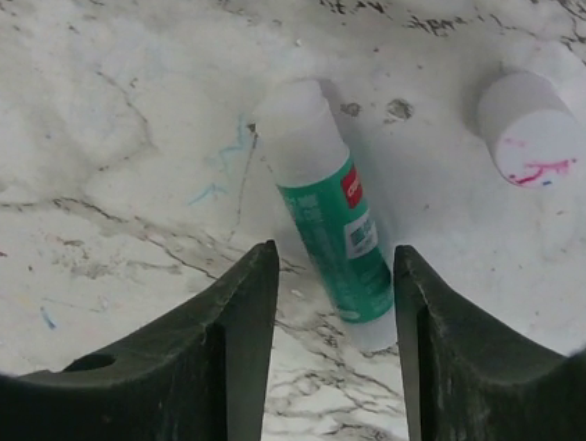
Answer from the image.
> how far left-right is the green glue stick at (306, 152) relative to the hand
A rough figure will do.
5 mm to the left
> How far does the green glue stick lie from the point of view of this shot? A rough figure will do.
121 mm
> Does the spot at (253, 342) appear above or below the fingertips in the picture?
below
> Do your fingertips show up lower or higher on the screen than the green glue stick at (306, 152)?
lower
